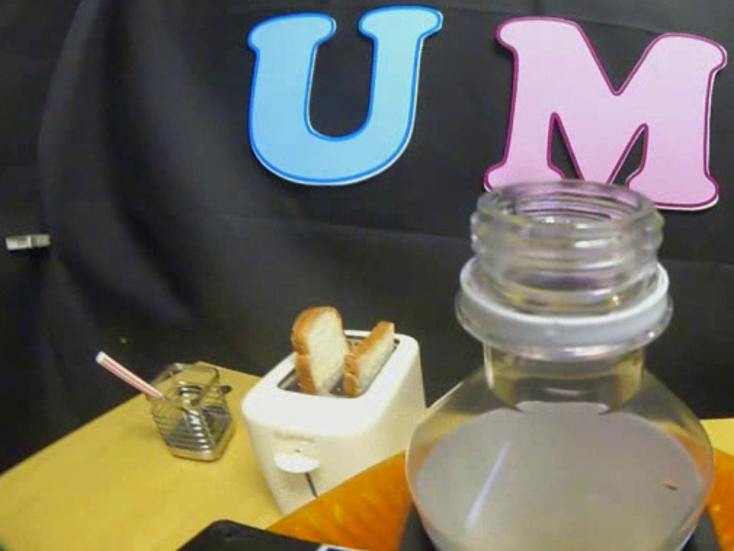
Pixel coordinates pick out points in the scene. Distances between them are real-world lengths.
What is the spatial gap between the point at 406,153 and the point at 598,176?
26.6 centimetres

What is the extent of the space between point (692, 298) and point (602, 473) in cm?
64.5

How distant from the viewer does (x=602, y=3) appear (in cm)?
50.4

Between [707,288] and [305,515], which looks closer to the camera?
[305,515]

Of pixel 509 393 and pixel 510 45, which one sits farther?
pixel 510 45

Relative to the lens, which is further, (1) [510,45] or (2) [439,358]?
(2) [439,358]

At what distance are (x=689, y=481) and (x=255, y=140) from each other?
71.8 cm

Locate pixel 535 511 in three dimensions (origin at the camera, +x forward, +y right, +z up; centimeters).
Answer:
(8.0, 2.8, -5.4)

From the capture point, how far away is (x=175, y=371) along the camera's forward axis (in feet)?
1.991

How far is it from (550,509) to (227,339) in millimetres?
756

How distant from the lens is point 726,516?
0.073 meters

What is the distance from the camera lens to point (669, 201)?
54.7 cm

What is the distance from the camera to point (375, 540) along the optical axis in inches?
3.75

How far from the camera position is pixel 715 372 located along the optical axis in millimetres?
583

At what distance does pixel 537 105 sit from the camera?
56.9 centimetres

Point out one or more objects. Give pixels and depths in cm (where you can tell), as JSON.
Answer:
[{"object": "small wire basket", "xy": [194, 410]}, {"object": "wooden table", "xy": [103, 500]}, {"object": "bottle", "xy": [561, 458], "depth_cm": 8.1}, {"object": "white toaster", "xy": [330, 422], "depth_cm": 34.3}]

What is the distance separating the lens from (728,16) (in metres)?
0.446

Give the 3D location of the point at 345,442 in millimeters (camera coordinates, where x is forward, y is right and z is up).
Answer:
(347, -26, -143)
